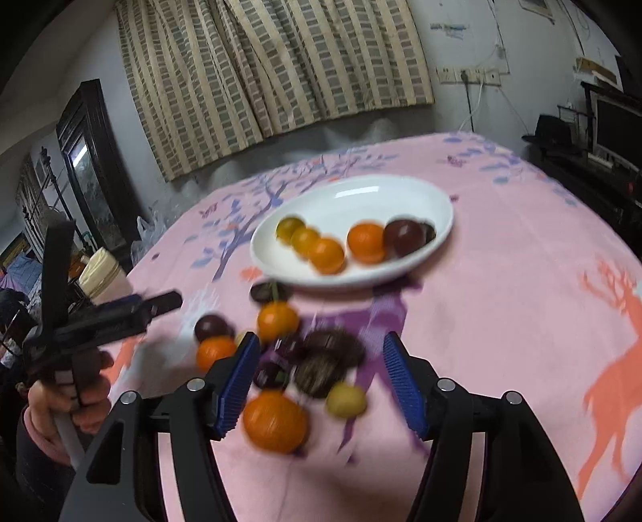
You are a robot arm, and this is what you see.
Quick check: how far is the spot at x=152, y=129 from the spot at x=341, y=409? In m, please. Round it.

It comes to 1.54 m.

Quick check: how far is the spot at x=320, y=343 from the spot at x=473, y=312? In m, please. Round it.

It comes to 0.13 m.

Quick check: how far is the spot at x=289, y=135 from the spot at x=434, y=222? In m, please. Round it.

It comes to 1.01 m.

Determine whether the spot at x=152, y=129 is positioned at a distance of less than 0.43 m from the camera. Write 1 for yes and 0 for no.

0

What depth does the camera see the spot at x=289, y=135 at? In m, please. Round it.

The camera is 1.04 m from the spot at x=289, y=135.

Has the spot at x=434, y=222 got more than 0.4 m of space between it and the camera? Write 1 for yes and 0 for no.

0

Less than 0.4 m from the camera: is that where the spot at x=320, y=343 is? Write 1 for yes and 0 for no.

1

For the spot at x=125, y=372 and the spot at x=341, y=409, whose distance to the camera is larger?

The spot at x=125, y=372 is further away.

